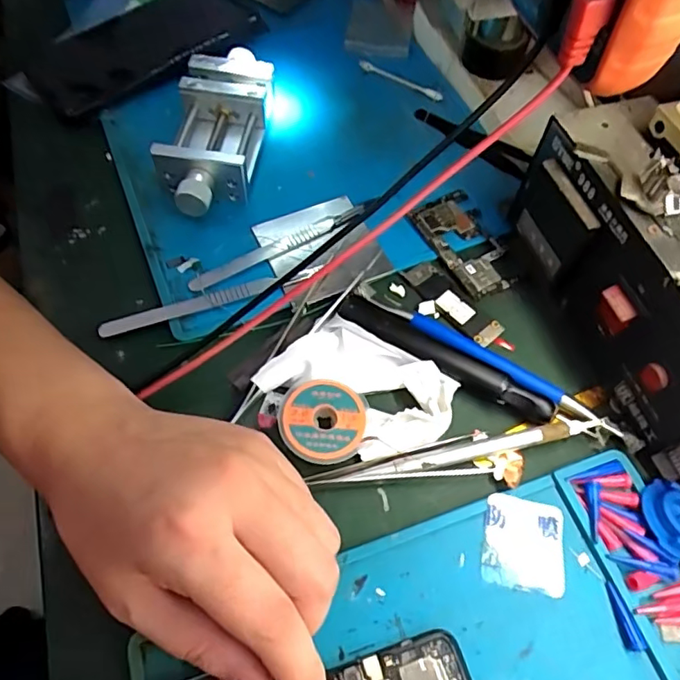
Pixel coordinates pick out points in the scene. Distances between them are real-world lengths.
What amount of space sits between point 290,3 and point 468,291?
0.306 meters

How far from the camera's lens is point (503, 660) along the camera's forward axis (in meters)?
0.234

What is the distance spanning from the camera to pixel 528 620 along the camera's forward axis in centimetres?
24.2

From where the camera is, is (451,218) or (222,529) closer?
(222,529)

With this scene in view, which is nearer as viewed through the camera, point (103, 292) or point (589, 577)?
point (589, 577)

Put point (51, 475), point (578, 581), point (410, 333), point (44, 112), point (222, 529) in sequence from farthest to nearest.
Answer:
point (44, 112) > point (410, 333) > point (578, 581) > point (51, 475) > point (222, 529)

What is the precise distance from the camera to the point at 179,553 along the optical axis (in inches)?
7.07

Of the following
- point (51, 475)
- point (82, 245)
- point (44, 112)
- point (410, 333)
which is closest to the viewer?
point (51, 475)

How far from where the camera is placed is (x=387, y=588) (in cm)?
24.6

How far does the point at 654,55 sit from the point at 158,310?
0.255 meters

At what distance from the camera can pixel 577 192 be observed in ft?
0.893

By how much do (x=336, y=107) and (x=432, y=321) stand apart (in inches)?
7.57

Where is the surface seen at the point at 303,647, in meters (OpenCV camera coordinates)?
(-0.013, 0.105, 0.188)

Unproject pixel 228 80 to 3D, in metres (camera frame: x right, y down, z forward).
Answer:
(-0.074, -0.171, 0.361)

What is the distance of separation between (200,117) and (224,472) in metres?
0.269

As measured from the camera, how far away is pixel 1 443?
22.8 centimetres

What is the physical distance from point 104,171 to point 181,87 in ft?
0.247

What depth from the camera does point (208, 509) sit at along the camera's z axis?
187mm

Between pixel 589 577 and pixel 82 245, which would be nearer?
pixel 589 577

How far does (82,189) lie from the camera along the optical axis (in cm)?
35.9

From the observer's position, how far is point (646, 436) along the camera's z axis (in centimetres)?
27.1

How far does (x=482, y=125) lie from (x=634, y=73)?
191 mm

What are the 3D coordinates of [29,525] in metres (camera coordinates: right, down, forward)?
(-0.549, 0.327, 0.972)
